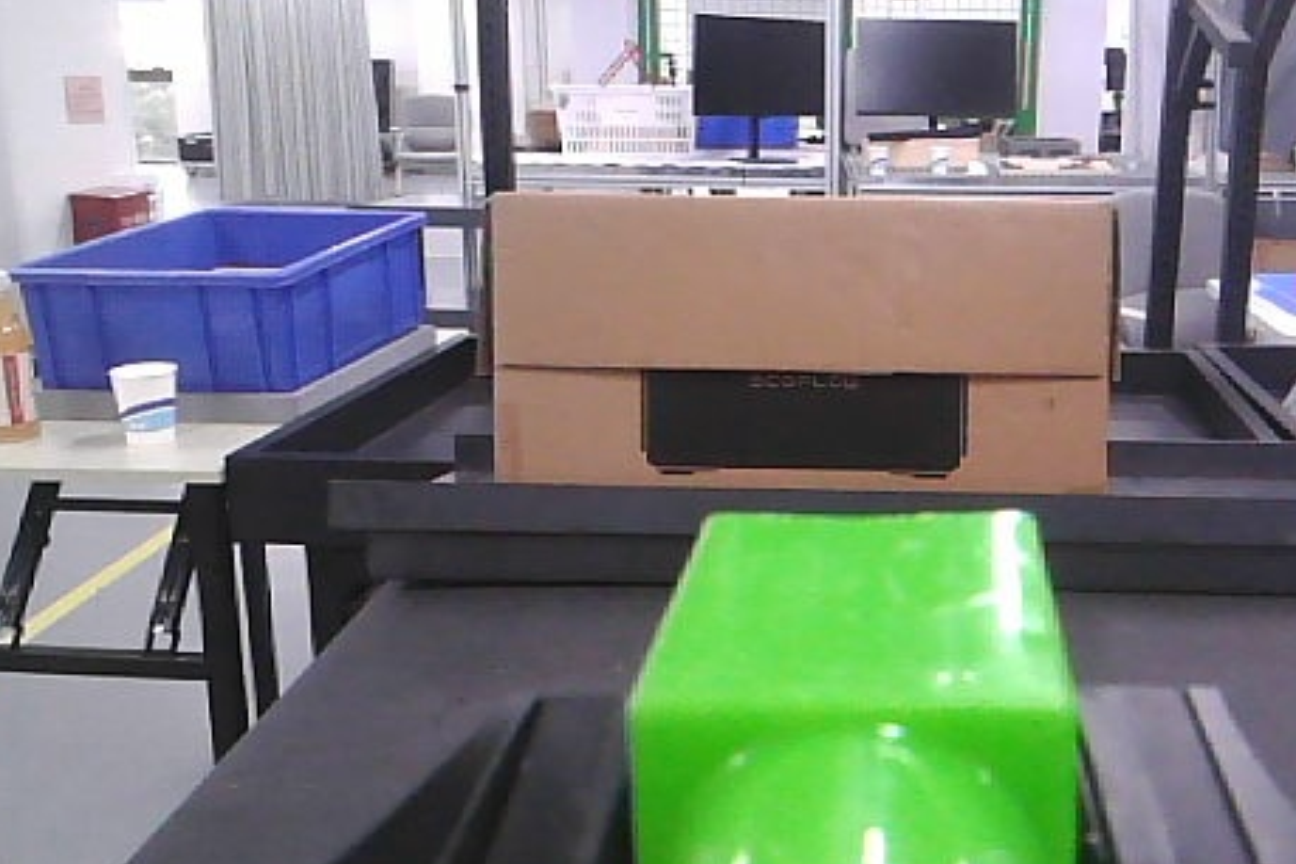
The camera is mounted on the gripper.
nearest to cam (the cardboard box|the tabletop)	the cardboard box
the cardboard box physical width	0.21 m
the blue bin camera range	1.51 m
max dimension of the cardboard box	0.44 m
